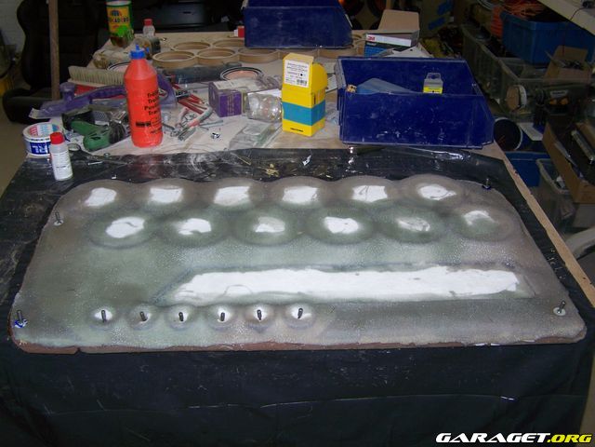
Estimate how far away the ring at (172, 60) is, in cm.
225.4
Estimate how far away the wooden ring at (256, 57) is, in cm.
230.9
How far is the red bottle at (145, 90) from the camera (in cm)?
164.3
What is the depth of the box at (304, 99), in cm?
172.6
